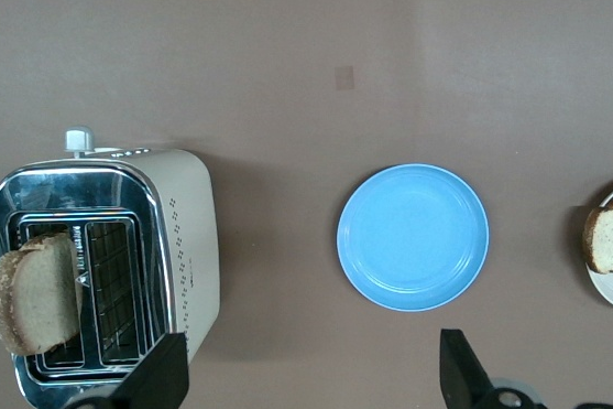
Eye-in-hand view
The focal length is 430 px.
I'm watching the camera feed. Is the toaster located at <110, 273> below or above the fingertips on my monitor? The toaster located at <110, 273> appears above the fingertips in the photo.
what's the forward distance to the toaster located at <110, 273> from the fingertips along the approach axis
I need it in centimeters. 24.7 cm in the pointing direction.
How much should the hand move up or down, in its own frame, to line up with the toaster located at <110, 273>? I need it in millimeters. Move the gripper 54 mm down.
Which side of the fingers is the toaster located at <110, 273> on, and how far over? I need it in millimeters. 218 mm to the left or so.
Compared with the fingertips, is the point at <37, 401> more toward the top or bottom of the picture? The point at <37, 401> is closer to the bottom edge than the fingertips.
